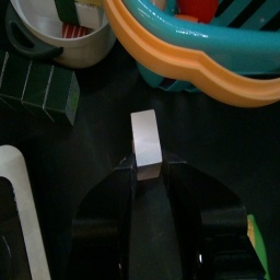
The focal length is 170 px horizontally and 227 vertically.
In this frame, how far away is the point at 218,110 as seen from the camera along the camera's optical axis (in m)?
0.208

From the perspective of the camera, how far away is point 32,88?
0.167 meters

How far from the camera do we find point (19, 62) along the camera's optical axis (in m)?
0.171

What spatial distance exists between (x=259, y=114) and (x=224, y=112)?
0.045 m

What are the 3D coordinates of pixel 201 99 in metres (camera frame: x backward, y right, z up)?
(-0.209, 0.076, 0.038)

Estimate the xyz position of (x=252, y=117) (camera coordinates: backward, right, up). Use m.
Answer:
(-0.210, 0.138, 0.021)

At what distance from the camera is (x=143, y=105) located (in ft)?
0.669

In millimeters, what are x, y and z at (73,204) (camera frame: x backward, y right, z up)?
(-179, -69, -51)

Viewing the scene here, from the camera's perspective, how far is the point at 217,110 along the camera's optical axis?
8.19 inches

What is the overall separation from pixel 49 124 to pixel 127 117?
0.088 metres

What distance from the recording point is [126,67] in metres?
0.213

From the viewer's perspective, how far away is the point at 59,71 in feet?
0.564

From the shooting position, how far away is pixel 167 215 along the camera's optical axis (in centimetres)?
18.7

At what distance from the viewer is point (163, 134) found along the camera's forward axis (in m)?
0.198

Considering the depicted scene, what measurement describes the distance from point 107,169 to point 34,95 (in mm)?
91
